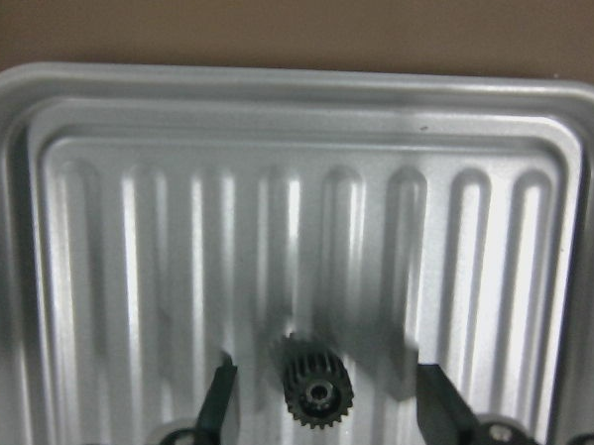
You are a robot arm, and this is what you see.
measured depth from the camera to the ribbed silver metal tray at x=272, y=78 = 13.2cm
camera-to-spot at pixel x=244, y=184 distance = 14.3cm
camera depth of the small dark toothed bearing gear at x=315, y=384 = 14.6cm
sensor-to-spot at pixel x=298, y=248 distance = 14.7cm
